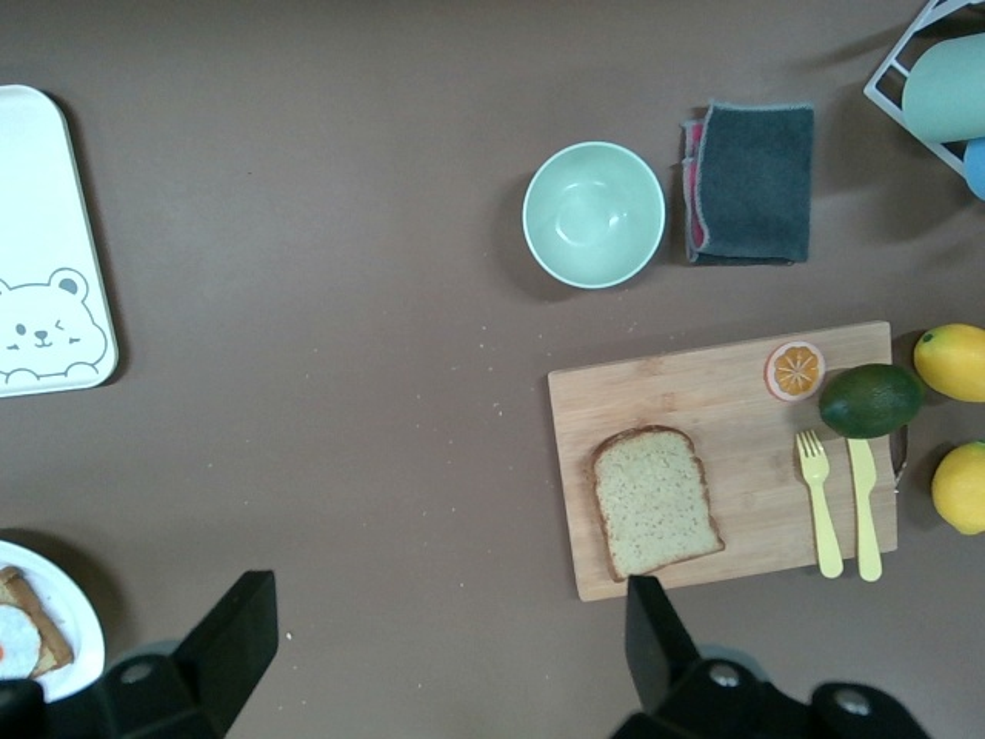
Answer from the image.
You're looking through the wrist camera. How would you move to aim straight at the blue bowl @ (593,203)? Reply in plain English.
Needs 4.0 in to the right and 6.5 in up to point at the blue bowl @ (593,203).

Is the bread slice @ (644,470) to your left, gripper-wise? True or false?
False.

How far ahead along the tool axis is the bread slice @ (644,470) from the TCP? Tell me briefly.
About 15.2 in along the axis.

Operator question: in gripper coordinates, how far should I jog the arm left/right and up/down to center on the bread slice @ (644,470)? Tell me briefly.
It's 6.0 in to the right and 3.1 in down.

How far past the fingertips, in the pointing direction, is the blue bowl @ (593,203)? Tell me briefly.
15.3 in from the fingertips.

